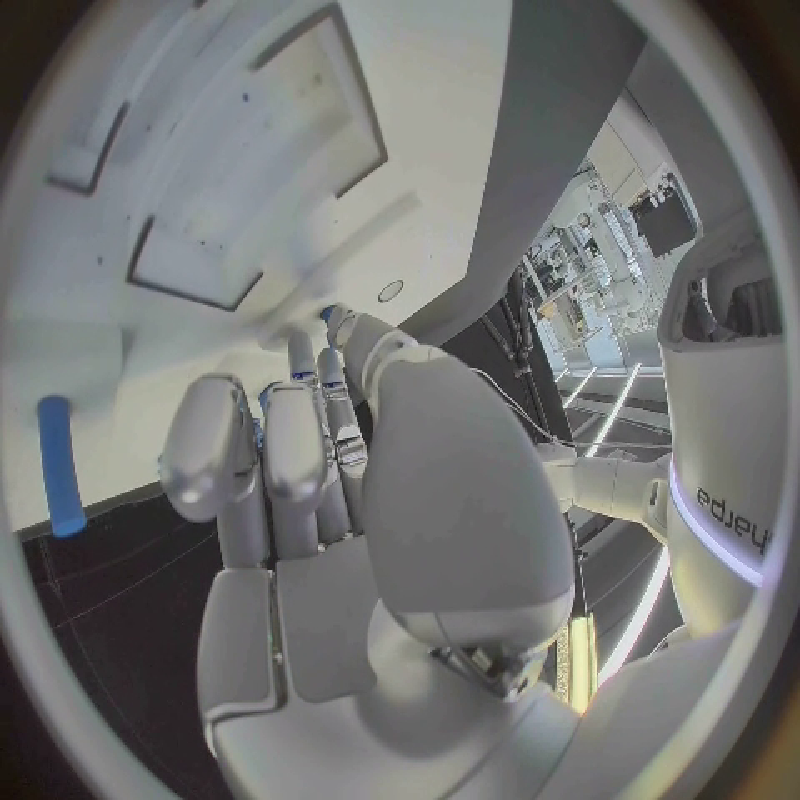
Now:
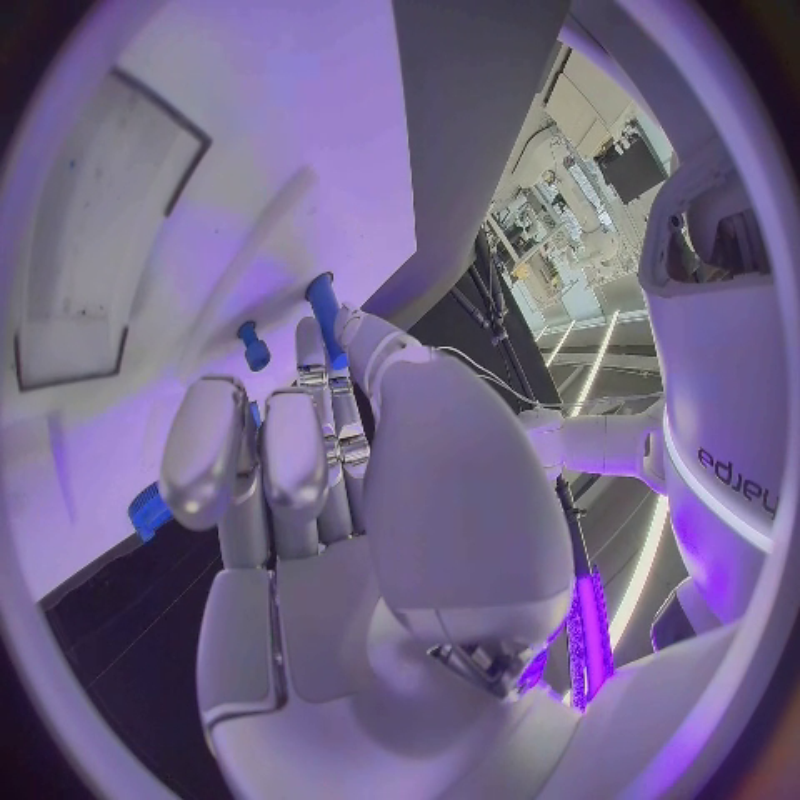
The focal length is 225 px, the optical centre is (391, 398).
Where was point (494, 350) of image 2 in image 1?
[516, 382]
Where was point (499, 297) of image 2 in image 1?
[526, 332]
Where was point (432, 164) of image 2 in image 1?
[495, 207]
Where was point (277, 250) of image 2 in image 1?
[374, 251]
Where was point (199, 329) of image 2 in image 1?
[295, 297]
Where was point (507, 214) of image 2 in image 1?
[539, 251]
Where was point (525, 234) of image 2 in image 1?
[555, 273]
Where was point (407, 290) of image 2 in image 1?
[448, 310]
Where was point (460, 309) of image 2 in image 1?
[488, 337]
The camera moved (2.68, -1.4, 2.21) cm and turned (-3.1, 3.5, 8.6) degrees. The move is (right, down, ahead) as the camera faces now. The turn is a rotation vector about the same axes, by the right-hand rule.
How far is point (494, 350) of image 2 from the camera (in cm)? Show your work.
In image 1: (516, 382)
Lens distortion: too large to triangulate
Estimated depth ≈ 65.6 cm
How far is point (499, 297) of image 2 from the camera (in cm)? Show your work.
In image 1: (526, 332)
Lens distortion: too large to triangulate
Estimated depth ≈ 58.5 cm
